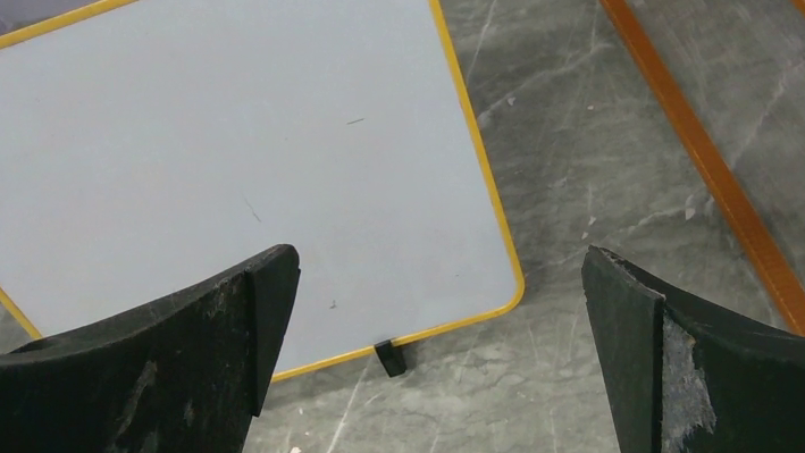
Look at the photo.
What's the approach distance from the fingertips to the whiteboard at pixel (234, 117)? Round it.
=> About 0.15 m, forward only.
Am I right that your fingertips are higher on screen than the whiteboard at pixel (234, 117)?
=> No.
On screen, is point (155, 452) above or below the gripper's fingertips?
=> Point (155, 452) appears below the gripper's fingertips in the shot.
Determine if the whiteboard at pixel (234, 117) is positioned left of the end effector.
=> Yes
